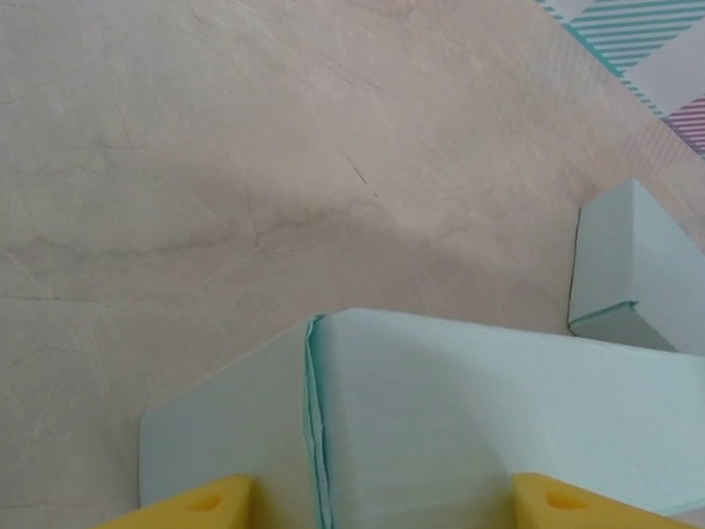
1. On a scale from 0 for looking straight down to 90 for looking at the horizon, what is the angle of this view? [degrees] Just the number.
41
